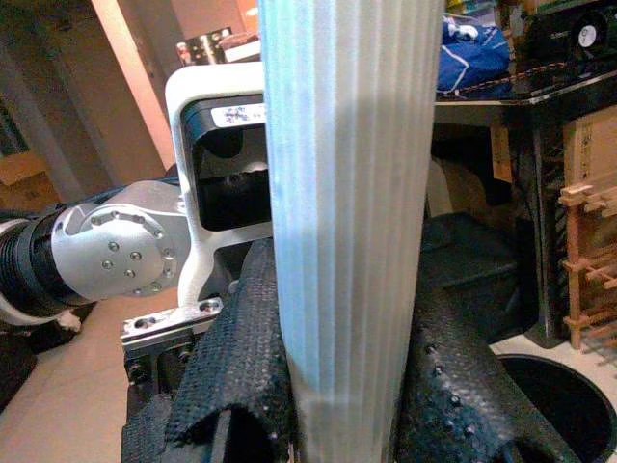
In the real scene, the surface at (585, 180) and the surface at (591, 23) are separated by 416mm, point to point.
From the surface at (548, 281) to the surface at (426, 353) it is 1119mm.
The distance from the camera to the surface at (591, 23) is 1002mm.
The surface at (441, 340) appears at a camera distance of 63mm.
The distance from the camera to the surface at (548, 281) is 996mm.
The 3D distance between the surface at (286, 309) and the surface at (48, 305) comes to 261mm.
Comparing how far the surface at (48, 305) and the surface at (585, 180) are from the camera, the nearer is the surface at (48, 305).
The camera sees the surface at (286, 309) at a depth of 62mm.
